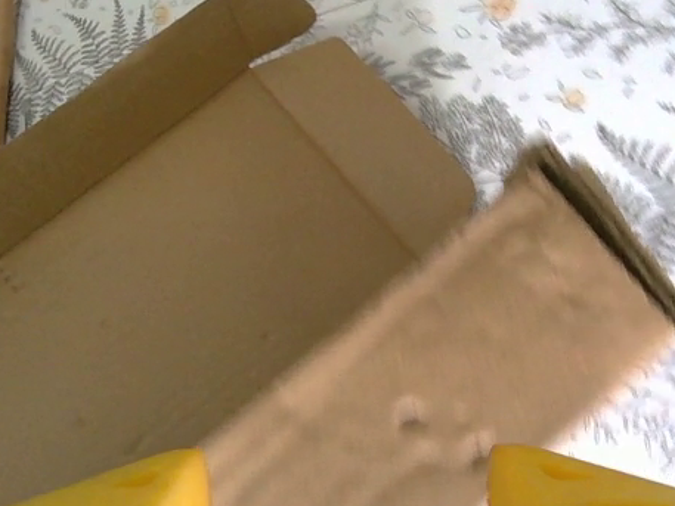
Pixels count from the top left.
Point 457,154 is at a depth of 30.3 centimetres.
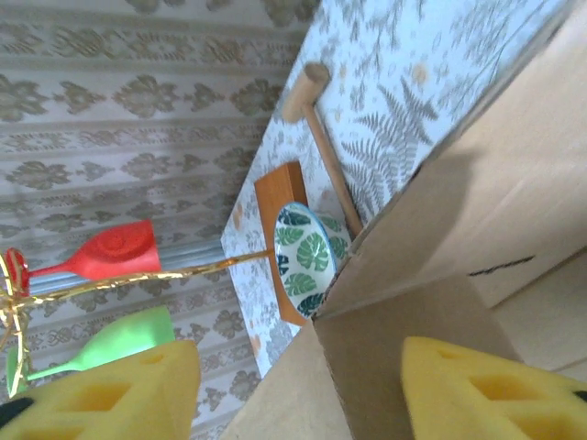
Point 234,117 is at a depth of 49.5 centimetres.
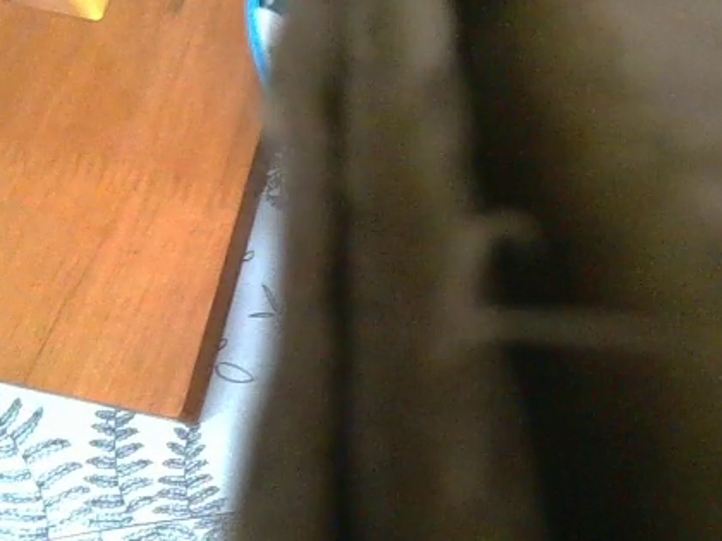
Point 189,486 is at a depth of 16.0 centimetres.
